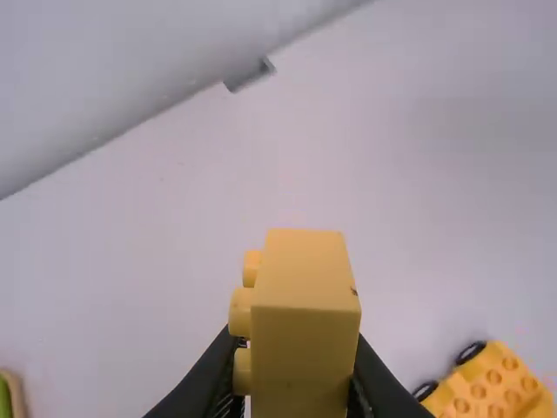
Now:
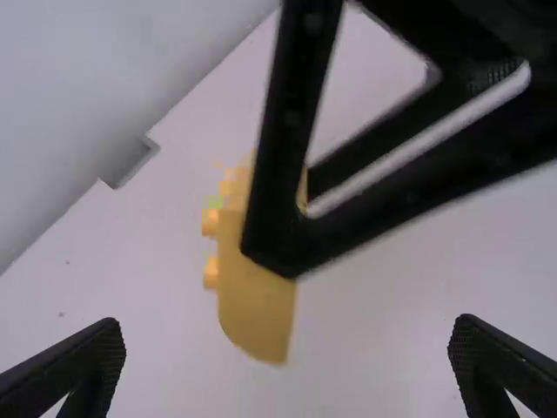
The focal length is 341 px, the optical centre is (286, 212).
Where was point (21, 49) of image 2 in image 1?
out of view
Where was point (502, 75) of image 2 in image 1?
moved
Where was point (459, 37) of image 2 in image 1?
out of view
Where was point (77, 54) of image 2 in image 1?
out of view
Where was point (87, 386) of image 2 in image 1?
on the gripper
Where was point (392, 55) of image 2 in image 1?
[507, 63]
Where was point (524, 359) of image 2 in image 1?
on the gripper
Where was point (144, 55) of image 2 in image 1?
out of view
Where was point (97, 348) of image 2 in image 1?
on the gripper
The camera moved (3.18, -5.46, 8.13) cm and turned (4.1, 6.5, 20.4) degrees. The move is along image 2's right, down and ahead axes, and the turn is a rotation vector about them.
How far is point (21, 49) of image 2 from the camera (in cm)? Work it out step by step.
Match in image 1: out of view, so can't triangulate
Depth by eye ≈ 27.3 cm
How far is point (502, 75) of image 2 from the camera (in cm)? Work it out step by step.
Match in image 1: it moved, so can't triangulate
Depth by eye ≈ 9.1 cm
